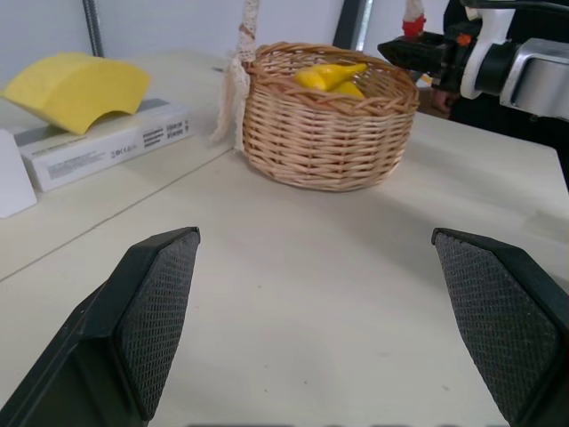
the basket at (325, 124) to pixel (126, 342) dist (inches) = 11.6
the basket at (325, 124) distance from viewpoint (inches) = 12.9
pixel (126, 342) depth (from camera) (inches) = 2.4
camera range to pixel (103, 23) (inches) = 34.0
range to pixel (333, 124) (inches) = 12.9
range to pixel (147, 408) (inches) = 2.7
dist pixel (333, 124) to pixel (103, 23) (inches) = 32.4
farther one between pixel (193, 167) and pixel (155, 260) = pixel (193, 167)
